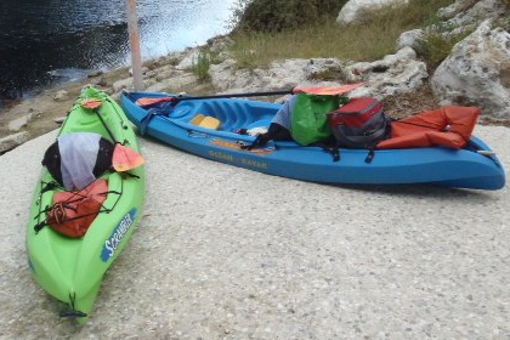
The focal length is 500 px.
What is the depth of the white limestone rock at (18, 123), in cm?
750.0
